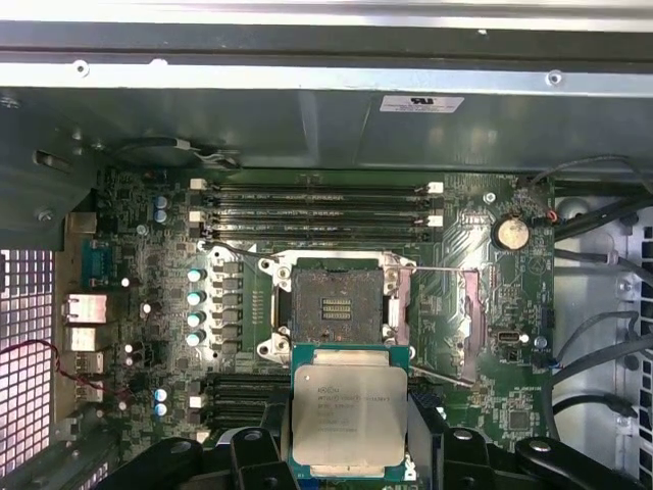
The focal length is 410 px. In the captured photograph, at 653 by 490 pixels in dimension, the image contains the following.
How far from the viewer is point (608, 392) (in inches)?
10.98

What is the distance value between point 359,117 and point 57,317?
0.204 m

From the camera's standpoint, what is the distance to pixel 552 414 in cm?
25.7

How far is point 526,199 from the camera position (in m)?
0.268

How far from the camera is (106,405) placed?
261mm

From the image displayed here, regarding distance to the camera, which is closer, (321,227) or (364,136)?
(364,136)

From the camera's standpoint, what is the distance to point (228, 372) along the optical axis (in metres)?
0.267

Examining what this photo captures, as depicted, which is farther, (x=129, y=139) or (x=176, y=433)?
(x=176, y=433)

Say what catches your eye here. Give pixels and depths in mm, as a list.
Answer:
- coin battery (510,233): 262 mm
- green motherboard (154,338): 267 mm
- open socket (337,304): 264 mm
- cpu (349,419): 152 mm

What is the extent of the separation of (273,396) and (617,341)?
26.0 centimetres

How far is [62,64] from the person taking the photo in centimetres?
11.8

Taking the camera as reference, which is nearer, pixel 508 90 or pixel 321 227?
pixel 508 90

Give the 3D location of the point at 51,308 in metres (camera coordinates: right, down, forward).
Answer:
(-0.157, 0.033, 0.230)

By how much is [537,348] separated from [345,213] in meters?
0.156

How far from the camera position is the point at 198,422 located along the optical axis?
0.814 ft

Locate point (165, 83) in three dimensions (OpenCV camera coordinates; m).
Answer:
(-0.047, -0.049, 0.118)

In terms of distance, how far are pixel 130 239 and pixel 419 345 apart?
205 millimetres

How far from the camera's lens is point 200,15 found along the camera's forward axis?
0.117m
